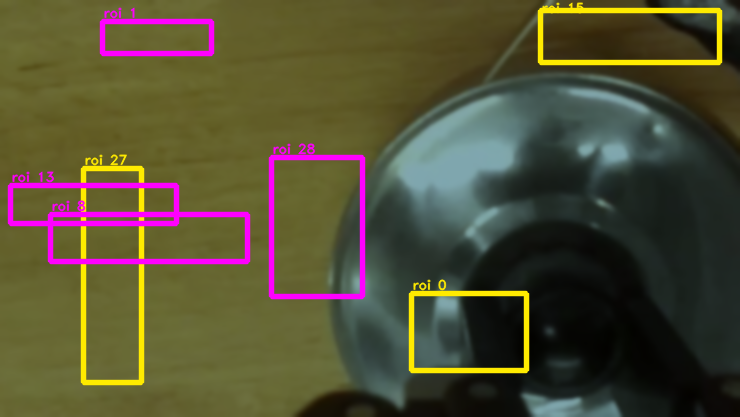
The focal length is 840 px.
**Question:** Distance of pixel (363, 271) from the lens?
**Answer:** 18.1 cm

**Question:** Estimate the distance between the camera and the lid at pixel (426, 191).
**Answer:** 17.6 cm

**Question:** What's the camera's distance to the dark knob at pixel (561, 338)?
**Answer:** 15.8 cm

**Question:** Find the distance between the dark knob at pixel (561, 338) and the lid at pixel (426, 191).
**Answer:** 4.2 cm

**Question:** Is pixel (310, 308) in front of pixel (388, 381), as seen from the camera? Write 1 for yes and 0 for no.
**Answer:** 0

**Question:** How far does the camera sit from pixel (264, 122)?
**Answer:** 26.3 cm

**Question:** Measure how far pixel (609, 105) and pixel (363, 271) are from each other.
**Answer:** 6.2 cm

